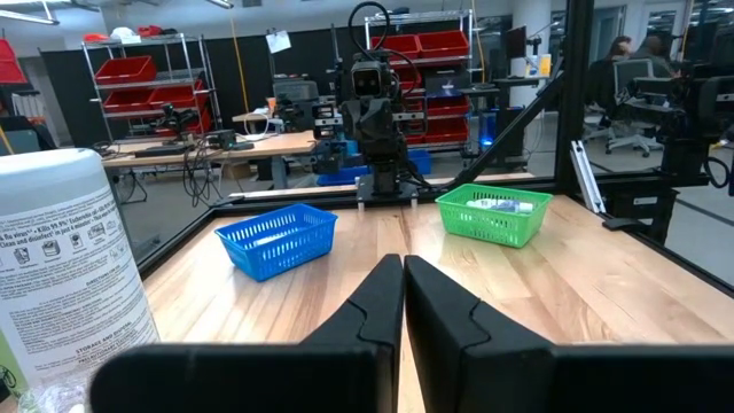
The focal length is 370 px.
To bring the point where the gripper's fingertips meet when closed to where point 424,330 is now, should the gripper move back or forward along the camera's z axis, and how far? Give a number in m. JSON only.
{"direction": "back", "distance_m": 0.029}

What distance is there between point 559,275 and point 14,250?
52.5 cm

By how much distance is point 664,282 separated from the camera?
0.428 metres

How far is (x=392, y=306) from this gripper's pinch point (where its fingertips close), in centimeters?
3.7

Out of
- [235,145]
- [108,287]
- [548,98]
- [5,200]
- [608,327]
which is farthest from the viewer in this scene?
[235,145]

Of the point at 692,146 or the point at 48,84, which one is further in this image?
the point at 48,84

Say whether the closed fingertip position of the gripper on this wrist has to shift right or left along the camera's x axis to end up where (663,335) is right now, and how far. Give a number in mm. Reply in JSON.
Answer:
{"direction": "right", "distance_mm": 267}

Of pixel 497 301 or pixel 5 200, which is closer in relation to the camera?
pixel 5 200

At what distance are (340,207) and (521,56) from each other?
12.474 ft

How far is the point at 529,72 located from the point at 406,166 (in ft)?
11.889

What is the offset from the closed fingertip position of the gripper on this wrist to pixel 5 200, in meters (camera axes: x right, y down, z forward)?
(-0.250, -0.025, 0.132)

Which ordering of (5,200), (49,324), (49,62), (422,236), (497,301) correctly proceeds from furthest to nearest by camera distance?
(49,62), (422,236), (497,301), (49,324), (5,200)

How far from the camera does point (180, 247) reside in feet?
2.095

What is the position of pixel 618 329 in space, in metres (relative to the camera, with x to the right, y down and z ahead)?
(0.244, 0.117, 0.360)

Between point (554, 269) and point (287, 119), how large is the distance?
2.451 meters

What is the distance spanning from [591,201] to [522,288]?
1.086ft

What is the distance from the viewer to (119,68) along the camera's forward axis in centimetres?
365.9

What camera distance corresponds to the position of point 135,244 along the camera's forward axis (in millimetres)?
2862

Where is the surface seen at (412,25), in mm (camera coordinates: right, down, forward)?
(448, -1956, 3926)

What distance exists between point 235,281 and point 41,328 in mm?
249

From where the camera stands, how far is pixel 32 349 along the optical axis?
27.1 centimetres

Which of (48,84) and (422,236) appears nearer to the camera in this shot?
(422,236)

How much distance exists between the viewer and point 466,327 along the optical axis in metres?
0.064

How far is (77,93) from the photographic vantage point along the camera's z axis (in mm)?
3771

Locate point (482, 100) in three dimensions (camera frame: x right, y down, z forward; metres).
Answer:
(1.262, -1.233, 4.167)

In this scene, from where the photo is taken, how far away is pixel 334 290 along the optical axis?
0.469 meters

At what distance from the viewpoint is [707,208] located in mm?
2743
